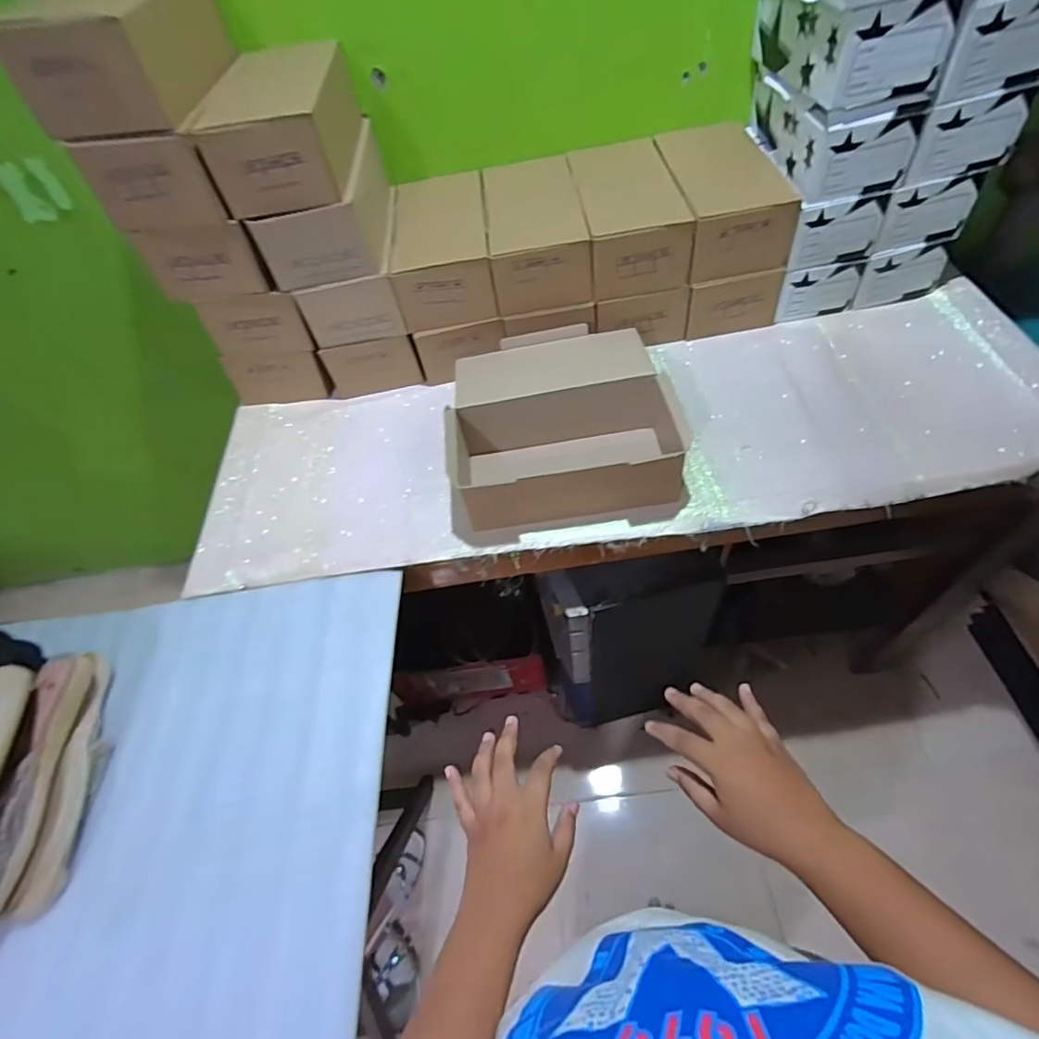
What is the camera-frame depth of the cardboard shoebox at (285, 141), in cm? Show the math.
Edge pixels: (274, 47), (274, 216)
Real size across the line of sight ≈ 22.0 cm
Size in the image = 216 - 47 = 169 px
Focal length ≈ 550 px
Depth = focal length × real size / size in the image = 550 × 22.0 / 169 = 71.6 cm
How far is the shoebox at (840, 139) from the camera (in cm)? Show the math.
Edge pixels: (760, 131), (919, 131)
Real size across the line of sight ≈ 22.1 cm
Size in the image = 919 - 760 = 159 px
Depth = focal length × real size / size in the image = 550 × 22.1 / 159 = 76.4 cm
